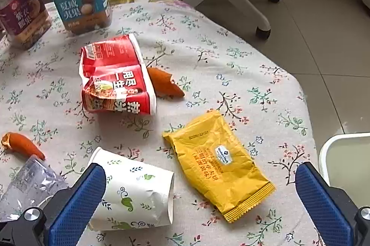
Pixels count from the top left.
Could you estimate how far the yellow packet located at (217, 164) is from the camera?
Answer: Roughly 25.1 cm
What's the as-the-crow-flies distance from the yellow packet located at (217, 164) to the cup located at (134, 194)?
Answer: Roughly 10.0 cm
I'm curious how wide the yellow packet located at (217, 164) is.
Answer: Roughly 7.2 cm
